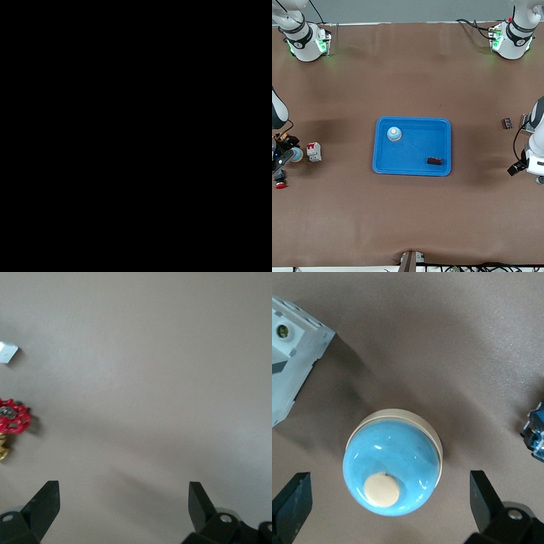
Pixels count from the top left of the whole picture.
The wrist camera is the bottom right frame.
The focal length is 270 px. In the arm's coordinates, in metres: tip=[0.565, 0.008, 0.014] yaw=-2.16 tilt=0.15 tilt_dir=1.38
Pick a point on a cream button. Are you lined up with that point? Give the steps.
Cream button: at (382, 490)
Where the gripper would land: (390, 476)
Offset right in the picture ≈ -0.001 m
Offset up in the picture ≈ 0.002 m
Picture right, in the arm's axes = (cos(yaw), sin(yaw)) = (cos(-2.16), sin(-2.16)) = (-0.556, -0.831)
Picture up, in the arm's axes = (-sin(yaw), cos(yaw)) = (0.831, -0.556)
Move = offset right * picture right + offset up * picture up = -0.001 * (-0.556, -0.831) + 0.002 * (0.831, -0.556) = (0.002, 0.000) m
New position = tip + move = (0.565, 0.008) + (0.002, 0.000) = (0.567, 0.008) m
Distance to move = sqrt(0.002^2 + 0.000^2) = 0.002 m
Lined up (within 0.02 m)? 0.002 < 0.02, so yes
